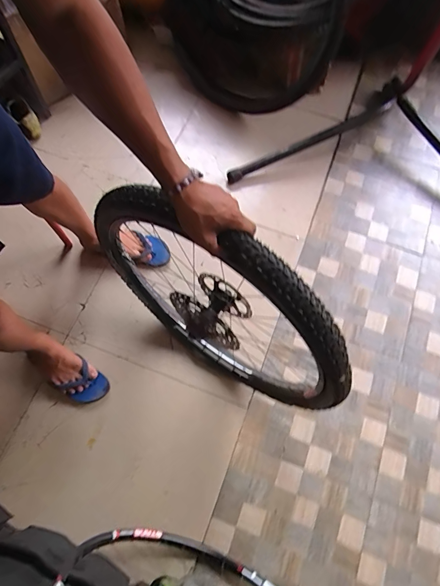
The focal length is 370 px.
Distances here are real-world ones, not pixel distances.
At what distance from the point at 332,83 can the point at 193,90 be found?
22.64 inches

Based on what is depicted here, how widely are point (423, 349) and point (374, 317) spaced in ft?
0.573

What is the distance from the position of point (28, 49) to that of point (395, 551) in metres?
1.906

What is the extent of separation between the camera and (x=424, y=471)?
1033mm

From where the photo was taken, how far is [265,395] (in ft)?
3.523

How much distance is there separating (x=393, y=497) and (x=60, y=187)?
3.950 ft

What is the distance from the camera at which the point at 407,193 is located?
135.6cm

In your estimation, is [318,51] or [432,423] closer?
[432,423]

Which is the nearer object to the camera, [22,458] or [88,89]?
[88,89]

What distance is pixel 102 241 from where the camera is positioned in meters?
0.877

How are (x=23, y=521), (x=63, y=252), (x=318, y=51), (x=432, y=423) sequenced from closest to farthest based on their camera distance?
(x=23, y=521) → (x=432, y=423) → (x=63, y=252) → (x=318, y=51)

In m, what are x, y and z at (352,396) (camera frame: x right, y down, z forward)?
(0.398, 0.312, 1.113)

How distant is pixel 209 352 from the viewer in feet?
3.649

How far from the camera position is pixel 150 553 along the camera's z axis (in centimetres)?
85.2

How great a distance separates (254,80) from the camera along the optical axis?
1.448 m

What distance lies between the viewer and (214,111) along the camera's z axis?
150.2 centimetres

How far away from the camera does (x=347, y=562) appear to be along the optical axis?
3.175 ft

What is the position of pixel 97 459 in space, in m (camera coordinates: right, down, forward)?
(-0.341, 0.465, 1.029)

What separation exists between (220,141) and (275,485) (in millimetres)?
1253

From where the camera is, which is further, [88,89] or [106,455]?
[106,455]

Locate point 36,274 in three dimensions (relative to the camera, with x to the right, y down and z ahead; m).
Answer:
(-0.600, -0.059, 1.203)

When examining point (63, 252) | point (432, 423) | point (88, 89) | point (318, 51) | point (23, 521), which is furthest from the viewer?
point (318, 51)

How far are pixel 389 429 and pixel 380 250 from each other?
58.0cm
